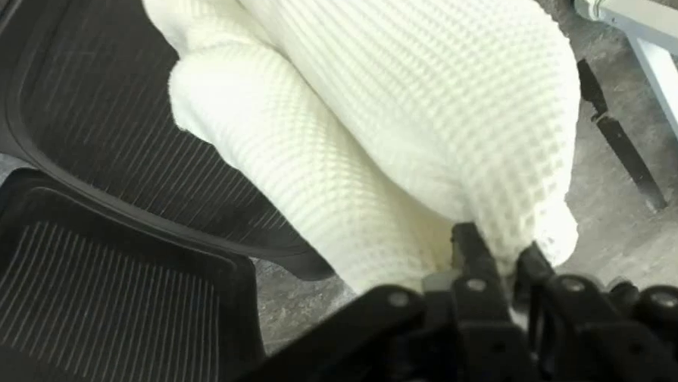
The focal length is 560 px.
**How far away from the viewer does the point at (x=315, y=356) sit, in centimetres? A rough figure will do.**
10cm

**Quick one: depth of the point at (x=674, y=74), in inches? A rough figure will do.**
46in

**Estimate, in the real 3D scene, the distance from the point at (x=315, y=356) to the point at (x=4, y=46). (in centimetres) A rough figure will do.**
67cm

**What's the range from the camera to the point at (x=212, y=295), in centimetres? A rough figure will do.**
86cm

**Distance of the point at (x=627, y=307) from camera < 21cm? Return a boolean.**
True

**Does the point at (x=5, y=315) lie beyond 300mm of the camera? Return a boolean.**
True

